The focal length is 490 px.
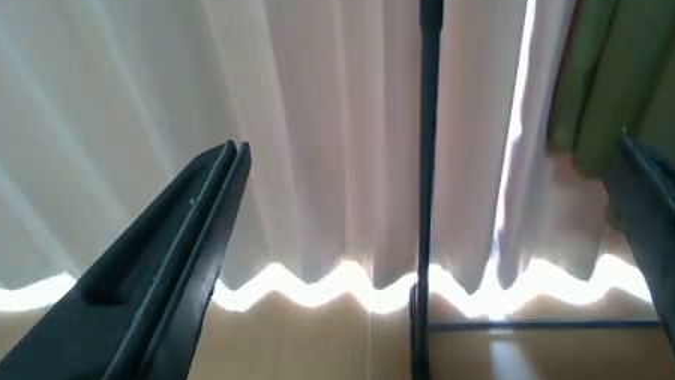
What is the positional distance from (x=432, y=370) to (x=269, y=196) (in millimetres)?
485

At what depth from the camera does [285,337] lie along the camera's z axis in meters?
1.090

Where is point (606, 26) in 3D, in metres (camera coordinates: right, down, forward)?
(0.333, -0.203, 0.565)

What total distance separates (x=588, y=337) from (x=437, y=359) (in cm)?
32.8

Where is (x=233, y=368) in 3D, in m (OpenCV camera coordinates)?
(-0.213, 0.372, 1.056)

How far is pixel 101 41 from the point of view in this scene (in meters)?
0.724

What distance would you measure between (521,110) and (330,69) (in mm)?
290

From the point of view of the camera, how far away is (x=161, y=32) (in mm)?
707

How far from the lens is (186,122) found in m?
0.821

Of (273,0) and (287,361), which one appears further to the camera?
(287,361)

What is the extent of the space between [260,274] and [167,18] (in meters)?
0.595

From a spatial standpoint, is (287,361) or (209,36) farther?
(287,361)

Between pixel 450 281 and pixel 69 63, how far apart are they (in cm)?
79.1

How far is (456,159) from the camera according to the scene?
2.616ft

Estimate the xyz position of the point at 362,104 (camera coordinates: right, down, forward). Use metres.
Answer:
(0.040, -0.133, 0.751)

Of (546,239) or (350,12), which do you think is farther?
(546,239)

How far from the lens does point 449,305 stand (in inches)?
42.01

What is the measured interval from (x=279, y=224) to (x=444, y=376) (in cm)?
45.1

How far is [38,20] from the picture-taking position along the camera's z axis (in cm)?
71.3

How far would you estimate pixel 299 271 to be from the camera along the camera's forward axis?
3.540 feet

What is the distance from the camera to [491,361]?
0.986m
